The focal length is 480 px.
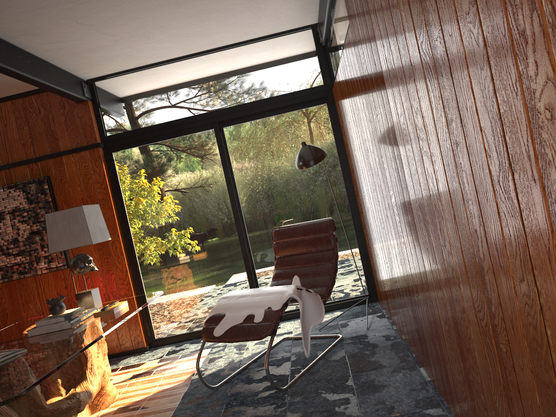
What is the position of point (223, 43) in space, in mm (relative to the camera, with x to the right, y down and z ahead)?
(-487, -1477, 4301)

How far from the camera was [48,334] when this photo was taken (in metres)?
2.84

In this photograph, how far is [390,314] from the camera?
375 centimetres

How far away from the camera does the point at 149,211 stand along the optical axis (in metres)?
4.49

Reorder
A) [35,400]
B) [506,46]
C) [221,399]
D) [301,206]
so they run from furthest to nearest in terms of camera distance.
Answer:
[301,206]
[221,399]
[35,400]
[506,46]

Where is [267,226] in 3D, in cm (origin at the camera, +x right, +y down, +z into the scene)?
(-10, 17, 448)

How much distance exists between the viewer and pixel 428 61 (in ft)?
4.62

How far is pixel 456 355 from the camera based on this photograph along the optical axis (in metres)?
1.87

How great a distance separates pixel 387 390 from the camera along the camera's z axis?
8.41 feet

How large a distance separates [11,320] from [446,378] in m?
4.04

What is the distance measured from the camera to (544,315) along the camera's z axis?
101cm

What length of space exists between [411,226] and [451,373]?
2.12ft

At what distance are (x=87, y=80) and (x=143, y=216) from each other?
136cm

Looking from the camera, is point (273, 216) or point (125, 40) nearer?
point (125, 40)

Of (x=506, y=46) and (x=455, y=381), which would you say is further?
(x=455, y=381)

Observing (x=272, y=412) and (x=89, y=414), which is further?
(x=89, y=414)

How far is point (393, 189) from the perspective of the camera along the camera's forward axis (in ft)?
7.97

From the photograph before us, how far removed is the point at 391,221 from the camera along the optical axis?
106 inches

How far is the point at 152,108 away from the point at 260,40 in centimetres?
118

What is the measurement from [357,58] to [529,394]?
6.34 ft

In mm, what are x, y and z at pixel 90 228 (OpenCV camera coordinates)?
(-1291, 136, 3314)

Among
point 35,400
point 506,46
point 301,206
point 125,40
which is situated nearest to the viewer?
point 506,46

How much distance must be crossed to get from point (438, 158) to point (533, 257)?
0.58 m
